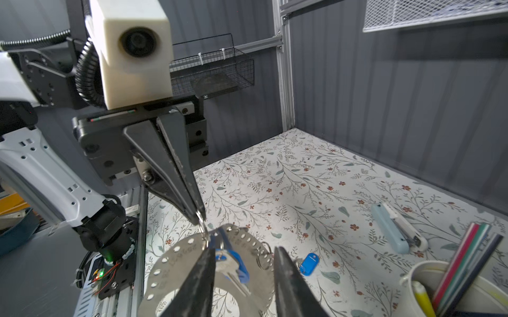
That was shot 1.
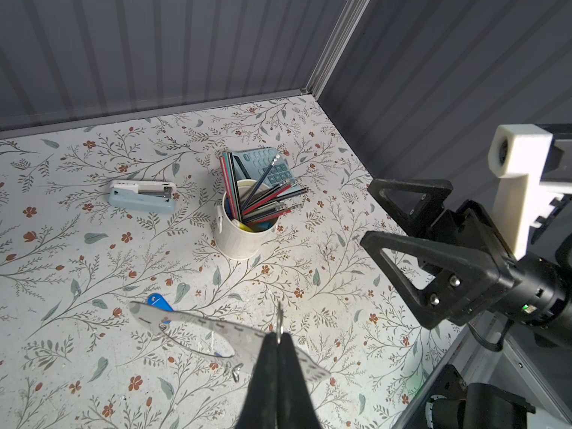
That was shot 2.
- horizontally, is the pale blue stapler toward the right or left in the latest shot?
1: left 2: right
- 1
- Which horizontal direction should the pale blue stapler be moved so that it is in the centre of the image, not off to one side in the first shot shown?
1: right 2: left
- 2
